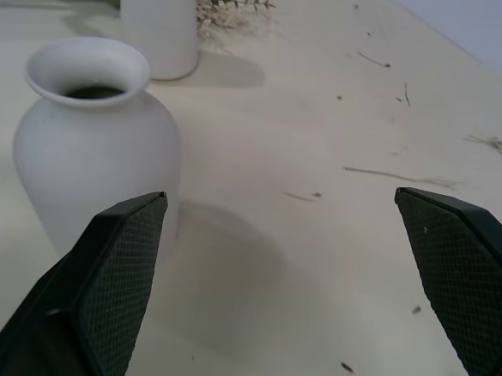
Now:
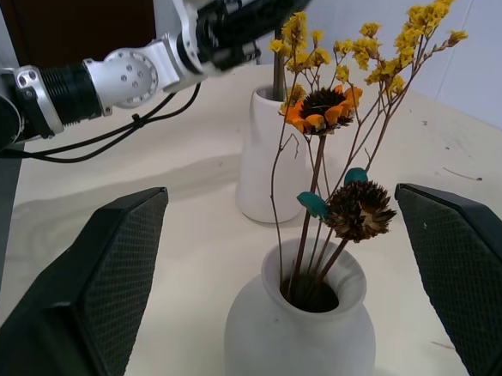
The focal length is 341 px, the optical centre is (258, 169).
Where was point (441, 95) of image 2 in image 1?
out of view
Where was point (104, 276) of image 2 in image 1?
on the gripper
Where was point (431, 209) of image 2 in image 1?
on the gripper
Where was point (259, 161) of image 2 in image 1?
out of view
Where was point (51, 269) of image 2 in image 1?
on the gripper
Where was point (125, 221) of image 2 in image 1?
on the gripper
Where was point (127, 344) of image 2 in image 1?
on the gripper
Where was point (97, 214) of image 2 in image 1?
on the gripper
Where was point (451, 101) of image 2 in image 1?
out of view
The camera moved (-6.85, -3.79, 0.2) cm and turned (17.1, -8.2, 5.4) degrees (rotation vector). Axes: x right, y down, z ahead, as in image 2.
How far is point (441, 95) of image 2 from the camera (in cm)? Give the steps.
In image 1: out of view, so can't triangulate
Depth by eye ≈ 74.6 cm
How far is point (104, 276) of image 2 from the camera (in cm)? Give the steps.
In image 1: it moves with the camera, so can't triangulate
Depth by eye ≈ 6.2 cm
